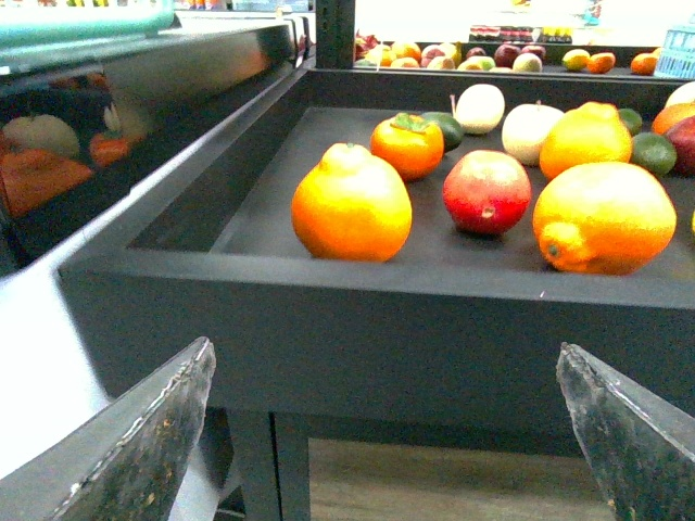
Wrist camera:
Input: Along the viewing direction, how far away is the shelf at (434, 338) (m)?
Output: 0.197 m
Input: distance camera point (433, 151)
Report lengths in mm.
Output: 493 mm
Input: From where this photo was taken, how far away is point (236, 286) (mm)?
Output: 192 mm
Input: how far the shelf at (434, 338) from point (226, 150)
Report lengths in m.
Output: 0.258 m
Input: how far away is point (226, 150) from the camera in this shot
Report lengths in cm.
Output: 36.8 cm
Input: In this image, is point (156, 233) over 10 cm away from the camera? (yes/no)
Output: Yes
